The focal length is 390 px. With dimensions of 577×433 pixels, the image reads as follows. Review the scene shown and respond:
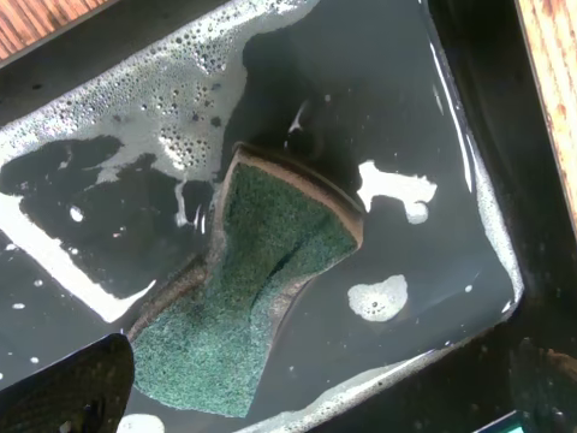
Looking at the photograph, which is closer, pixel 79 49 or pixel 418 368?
pixel 79 49

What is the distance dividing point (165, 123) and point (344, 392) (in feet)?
0.465

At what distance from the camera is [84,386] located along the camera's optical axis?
0.080 meters

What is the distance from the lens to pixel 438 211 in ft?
0.510

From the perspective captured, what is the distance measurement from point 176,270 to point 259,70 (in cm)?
8.1

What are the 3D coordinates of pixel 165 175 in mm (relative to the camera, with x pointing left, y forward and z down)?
(43, 143, -15)

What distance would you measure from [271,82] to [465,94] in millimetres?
71

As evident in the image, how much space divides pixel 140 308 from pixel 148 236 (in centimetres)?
3.1

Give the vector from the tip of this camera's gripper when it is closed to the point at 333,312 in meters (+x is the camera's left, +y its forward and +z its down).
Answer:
(-0.012, 0.073, 0.007)

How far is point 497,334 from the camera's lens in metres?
0.174

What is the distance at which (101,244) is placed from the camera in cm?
15.0

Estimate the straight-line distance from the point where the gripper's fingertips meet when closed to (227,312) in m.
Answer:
0.047

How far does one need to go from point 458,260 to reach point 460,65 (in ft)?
0.262

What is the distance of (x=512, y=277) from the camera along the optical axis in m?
0.168

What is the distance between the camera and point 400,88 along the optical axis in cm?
13.9

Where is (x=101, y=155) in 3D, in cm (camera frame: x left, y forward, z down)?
(6.3, 13.9, -2.1)

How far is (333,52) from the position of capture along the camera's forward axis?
0.133 metres

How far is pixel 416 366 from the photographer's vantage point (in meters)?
0.181

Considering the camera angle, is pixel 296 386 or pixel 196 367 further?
pixel 296 386

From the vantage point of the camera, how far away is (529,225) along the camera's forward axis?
0.476ft

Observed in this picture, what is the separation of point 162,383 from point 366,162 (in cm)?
10.7

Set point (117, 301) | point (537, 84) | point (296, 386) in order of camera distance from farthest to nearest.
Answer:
point (296, 386) → point (117, 301) → point (537, 84)

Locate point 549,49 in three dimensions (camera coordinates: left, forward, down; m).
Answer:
(-0.103, 0.144, -0.066)

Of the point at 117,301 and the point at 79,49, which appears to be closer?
the point at 79,49

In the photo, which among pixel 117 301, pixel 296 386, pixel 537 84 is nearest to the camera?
pixel 537 84

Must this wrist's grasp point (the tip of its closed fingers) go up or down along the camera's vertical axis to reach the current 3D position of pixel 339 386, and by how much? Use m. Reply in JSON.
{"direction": "down", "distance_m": 0.046}

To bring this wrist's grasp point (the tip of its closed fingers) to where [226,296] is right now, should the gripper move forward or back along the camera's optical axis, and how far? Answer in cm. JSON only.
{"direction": "forward", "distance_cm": 3.6}
